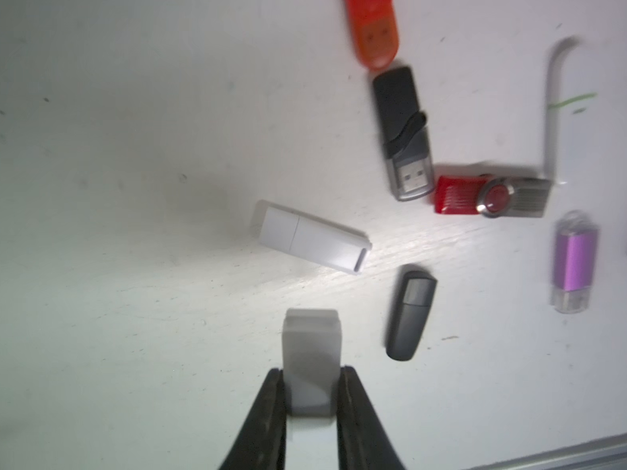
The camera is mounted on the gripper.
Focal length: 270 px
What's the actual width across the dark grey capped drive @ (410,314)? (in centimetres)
1.9 centimetres.
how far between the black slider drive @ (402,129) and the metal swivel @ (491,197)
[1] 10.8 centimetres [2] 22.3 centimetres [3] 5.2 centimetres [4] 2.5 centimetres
[3]
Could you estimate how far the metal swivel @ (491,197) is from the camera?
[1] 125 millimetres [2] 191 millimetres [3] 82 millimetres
[1]
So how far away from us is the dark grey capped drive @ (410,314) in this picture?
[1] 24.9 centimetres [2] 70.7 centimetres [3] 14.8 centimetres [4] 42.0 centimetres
[3]
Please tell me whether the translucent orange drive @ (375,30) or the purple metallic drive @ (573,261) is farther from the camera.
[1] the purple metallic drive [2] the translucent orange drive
[1]
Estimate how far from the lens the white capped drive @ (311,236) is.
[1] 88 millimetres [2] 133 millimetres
[2]
